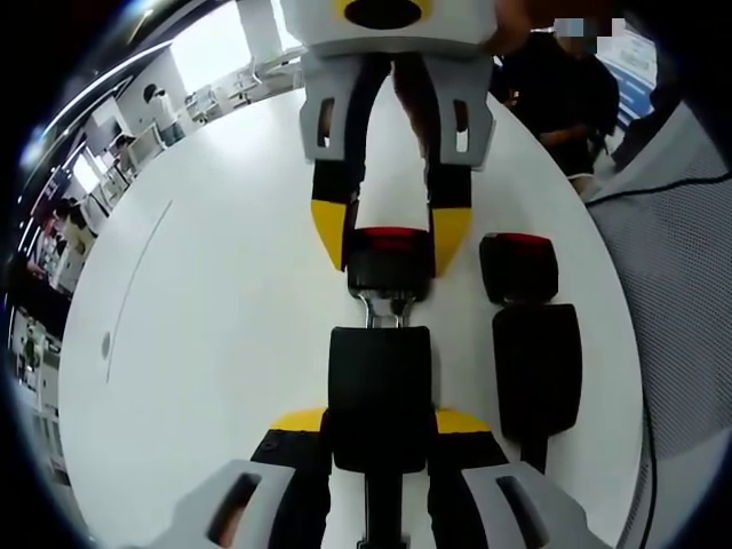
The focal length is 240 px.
measured depth of the surface at (475, 228) = 0.175 m
the surface at (483, 287) depth (from camera) = 0.153 m
range to the surface at (336, 463) = 0.090 m
